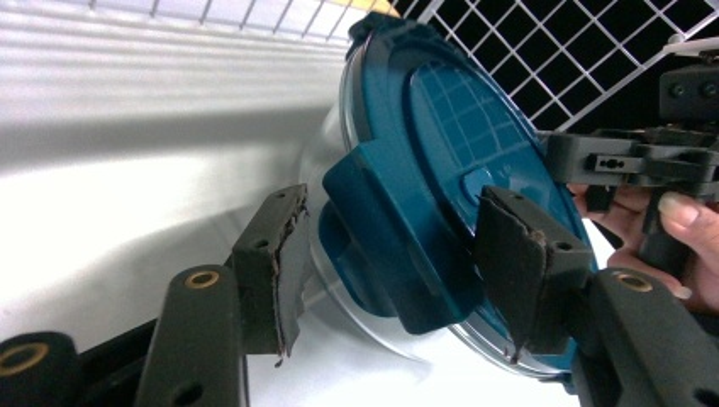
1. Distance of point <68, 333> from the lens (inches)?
approximately 3.7 in
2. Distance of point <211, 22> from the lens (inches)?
approximately 7.9 in
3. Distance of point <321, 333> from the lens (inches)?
approximately 6.1 in
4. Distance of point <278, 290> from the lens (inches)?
approximately 3.0 in
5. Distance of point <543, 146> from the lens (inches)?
approximately 7.8 in
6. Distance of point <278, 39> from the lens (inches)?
approximately 9.2 in
